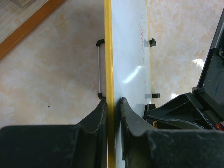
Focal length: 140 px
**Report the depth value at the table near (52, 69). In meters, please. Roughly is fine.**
0.32

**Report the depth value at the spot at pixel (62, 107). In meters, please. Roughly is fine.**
0.32

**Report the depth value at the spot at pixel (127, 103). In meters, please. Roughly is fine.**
0.12

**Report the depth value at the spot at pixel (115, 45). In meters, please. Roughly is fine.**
0.14

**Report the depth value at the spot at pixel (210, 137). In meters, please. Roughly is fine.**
0.03

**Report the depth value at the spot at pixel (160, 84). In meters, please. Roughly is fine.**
0.41

